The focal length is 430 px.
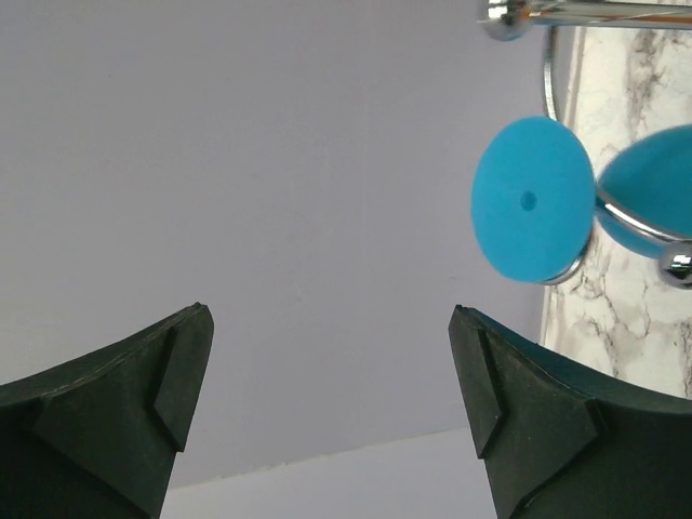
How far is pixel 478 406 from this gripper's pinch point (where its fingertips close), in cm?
5.6

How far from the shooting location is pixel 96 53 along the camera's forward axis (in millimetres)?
364

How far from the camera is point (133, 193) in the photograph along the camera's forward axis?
39.9 centimetres

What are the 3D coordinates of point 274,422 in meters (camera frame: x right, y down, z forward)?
(-0.089, 0.185, 0.497)

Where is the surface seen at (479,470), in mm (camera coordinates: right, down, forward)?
(155, 246, 501)

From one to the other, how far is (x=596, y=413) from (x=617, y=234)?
0.431ft

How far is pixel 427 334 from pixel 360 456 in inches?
6.84

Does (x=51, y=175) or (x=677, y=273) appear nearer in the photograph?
(x=677, y=273)

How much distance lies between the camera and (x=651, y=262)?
0.39 metres

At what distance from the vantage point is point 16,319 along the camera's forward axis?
15.62 inches

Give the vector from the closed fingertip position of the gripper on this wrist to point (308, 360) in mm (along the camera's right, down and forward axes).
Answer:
(-41, 92, 341)

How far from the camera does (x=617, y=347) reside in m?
0.44

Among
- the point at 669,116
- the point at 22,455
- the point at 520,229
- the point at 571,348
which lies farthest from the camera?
the point at 571,348

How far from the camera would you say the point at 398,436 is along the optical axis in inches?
21.67

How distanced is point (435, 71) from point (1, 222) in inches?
17.25

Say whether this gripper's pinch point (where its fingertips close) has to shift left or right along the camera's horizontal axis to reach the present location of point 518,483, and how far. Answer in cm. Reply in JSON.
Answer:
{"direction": "right", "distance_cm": 4.6}

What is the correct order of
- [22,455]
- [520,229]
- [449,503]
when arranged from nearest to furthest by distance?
[22,455], [520,229], [449,503]

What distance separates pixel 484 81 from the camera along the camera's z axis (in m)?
0.46

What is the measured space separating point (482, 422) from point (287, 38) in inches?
15.42

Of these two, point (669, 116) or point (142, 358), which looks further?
point (669, 116)

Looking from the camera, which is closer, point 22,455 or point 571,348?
point 22,455

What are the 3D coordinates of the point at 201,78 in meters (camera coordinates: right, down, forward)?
(-0.137, -0.173, 0.389)

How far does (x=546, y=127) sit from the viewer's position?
0.588ft

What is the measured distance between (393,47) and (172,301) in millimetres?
341

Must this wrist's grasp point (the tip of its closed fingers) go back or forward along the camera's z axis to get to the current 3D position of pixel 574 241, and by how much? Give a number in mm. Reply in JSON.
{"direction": "forward", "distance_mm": 28}

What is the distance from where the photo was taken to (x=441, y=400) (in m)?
0.56

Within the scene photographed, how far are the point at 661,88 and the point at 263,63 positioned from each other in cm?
36.2
